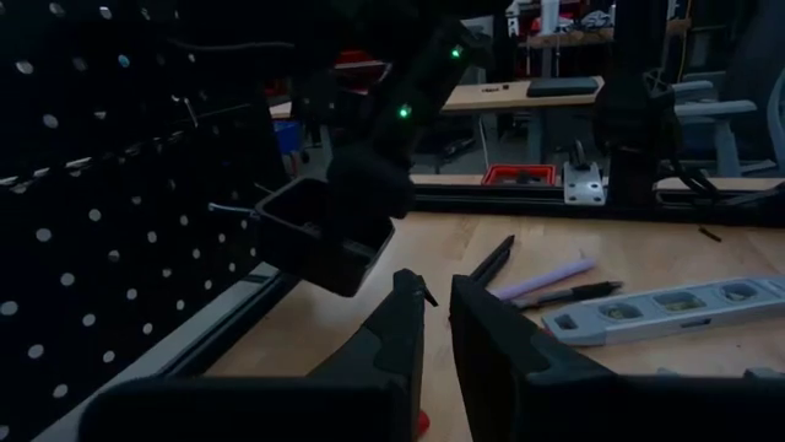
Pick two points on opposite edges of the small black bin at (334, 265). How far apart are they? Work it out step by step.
Actual size ≈ 11.3 cm
Edge pixels: (261, 201), (370, 266)
Apparent size = √((370 - 261)² + (266 - 201)²) = 127 px
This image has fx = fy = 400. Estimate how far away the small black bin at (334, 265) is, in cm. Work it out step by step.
Depth = focal length · actual size / apparent size = 400 · 11.3 / 127 = 35.6 cm
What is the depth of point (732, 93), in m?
1.50
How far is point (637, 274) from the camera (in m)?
0.40
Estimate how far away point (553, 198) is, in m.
0.58
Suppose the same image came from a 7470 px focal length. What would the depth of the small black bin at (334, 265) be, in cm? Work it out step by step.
Depth = focal length · actual size / apparent size = 7470 · 11.3 / 127 = 664.7 cm
